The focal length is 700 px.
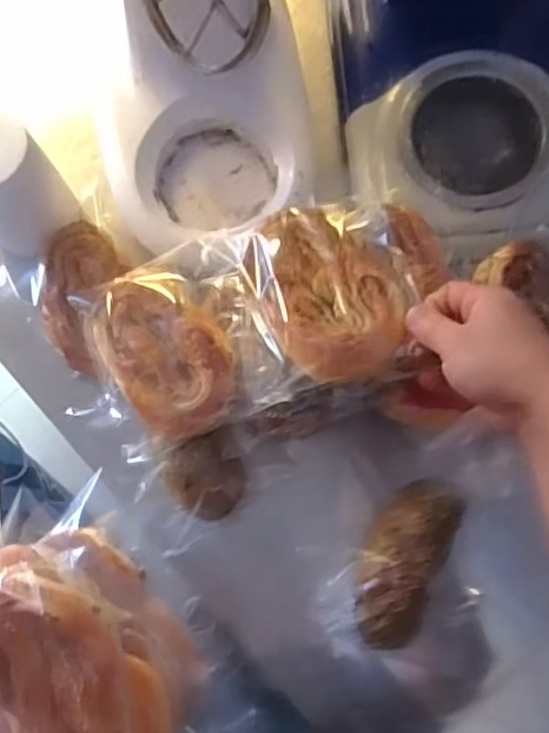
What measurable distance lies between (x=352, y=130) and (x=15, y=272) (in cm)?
34.4

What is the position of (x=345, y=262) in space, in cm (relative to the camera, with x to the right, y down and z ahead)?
(5.1, -7.4, 56.5)

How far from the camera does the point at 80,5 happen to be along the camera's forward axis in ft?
2.741

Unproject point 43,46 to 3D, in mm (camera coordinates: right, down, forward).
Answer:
(-260, -343, 805)

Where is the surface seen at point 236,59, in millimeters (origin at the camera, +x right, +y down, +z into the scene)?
(-33, -217, 550)

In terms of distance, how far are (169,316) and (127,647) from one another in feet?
0.928

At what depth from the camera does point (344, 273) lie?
56.2 cm

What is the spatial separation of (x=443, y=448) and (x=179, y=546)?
0.803 feet

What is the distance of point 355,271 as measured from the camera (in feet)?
1.843

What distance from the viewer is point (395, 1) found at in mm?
729

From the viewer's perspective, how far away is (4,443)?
3.680 ft

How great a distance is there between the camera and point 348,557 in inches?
23.78

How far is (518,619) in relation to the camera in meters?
0.633

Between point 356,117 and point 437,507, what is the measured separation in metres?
0.370

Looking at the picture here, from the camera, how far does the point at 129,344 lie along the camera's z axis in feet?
1.961

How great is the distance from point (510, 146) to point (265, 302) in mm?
304

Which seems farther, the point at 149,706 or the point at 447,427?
the point at 447,427

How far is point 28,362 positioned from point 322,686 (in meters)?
0.416

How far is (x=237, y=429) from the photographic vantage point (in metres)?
0.619
